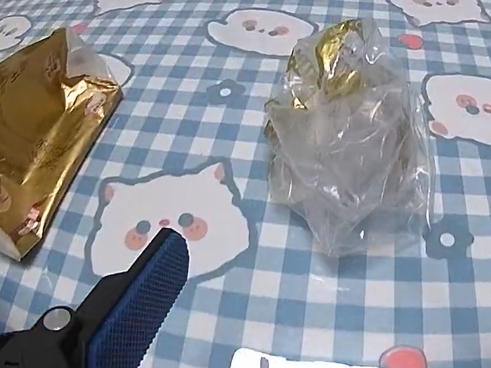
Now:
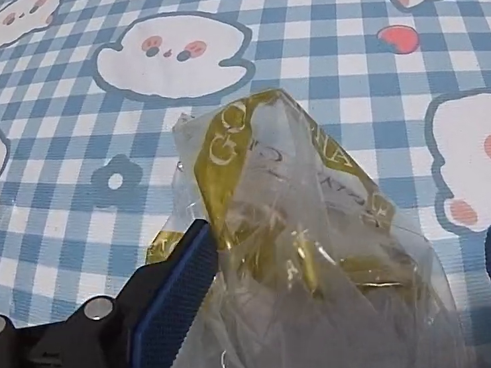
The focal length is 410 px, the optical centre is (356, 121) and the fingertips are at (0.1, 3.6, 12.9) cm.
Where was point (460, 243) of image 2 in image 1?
[436, 142]
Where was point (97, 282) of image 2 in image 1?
[208, 142]
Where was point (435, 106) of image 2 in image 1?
[428, 77]
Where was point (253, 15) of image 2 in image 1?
[319, 17]
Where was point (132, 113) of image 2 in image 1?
[238, 59]
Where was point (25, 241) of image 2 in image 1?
[148, 120]
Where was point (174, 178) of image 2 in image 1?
[267, 93]
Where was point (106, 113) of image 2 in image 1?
[217, 57]
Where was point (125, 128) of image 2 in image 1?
[232, 65]
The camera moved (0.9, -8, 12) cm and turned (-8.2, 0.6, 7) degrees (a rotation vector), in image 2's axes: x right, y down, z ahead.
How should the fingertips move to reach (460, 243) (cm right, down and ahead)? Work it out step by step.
In image 1: (436, 142)
Lens distortion: small
Without the rotation = (436, 142) rotated by (8.2, -0.6, -7) degrees = (430, 74)
Parallax in y = 74 - 243 = -169 px
Pixels from centre = 74 - 121 = -47 px
Depth = (focal length · move down - pixels from centre · move ahead) / parallax = (410 · (-8) - (-47) · 12) / (-169) = (-3280 - (-564)) / (-169) = -2716 / (-169) = 16.1 cm
Right of the camera ≈ 4.3 cm
Down from the camera ≈ 5.1 cm
Offset = (right, down, depth) - fingertips = (4.3, 5.1, 16.1) - (0.1, 3.6, 12.9) = (4.2, 1.5, 3.2) cm
Is that point where the fingertips would close? no
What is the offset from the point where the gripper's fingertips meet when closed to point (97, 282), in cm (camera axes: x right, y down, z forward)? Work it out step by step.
In image 1: (208, 142)
Lens distortion: too large to triangulate
Estimated depth ≈ 14.0 cm
Right of the camera ≈ -11.1 cm
Down from the camera ≈ 7.0 cm
Offset = (right, down, depth) - fingertips = (-11.1, 7.0, 14.0) - (0.1, 3.6, 12.9) = (-11.2, 3.4, 1.1) cm
Is that point where the fingertips would close? no
